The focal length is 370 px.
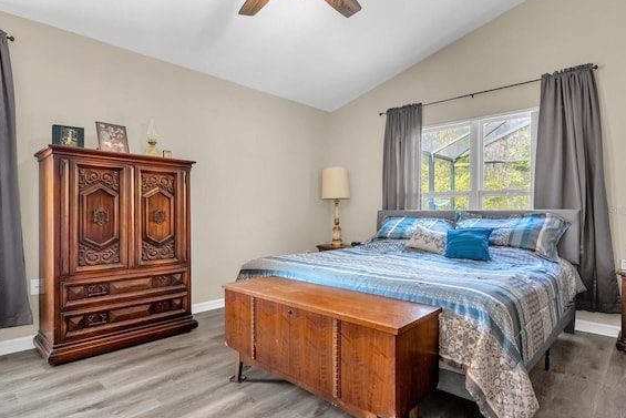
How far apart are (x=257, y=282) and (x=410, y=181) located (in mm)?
2625

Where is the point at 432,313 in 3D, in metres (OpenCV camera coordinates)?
(0.55, 0.48, 1.72)

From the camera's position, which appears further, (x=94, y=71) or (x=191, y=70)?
(x=191, y=70)

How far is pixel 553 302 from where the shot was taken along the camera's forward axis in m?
2.35

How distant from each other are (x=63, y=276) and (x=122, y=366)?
75 centimetres

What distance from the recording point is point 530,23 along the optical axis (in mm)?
3673

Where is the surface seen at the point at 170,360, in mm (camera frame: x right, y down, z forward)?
(-1021, 1082, 2568)

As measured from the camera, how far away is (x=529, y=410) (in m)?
1.64

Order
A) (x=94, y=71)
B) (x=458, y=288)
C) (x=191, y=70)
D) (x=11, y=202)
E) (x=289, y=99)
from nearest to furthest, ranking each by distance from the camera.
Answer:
(x=458, y=288) < (x=11, y=202) < (x=94, y=71) < (x=191, y=70) < (x=289, y=99)

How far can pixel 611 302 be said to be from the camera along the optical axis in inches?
125

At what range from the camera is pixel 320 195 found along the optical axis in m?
5.28

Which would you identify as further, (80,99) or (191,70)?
(191,70)

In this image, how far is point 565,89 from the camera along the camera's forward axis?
3.39m

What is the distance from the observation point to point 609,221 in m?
3.23

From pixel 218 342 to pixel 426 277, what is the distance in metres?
1.78

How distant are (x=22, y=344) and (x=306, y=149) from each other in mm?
3673

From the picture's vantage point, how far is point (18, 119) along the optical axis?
273 centimetres

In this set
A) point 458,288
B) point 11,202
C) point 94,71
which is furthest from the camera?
point 94,71

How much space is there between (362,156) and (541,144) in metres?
2.03

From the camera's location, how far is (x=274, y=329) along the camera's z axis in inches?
80.7

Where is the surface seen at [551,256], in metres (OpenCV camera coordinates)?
(1.88, 0.38, 2.99)

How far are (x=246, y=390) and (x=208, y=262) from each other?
1956 mm

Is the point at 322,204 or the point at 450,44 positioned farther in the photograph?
the point at 322,204
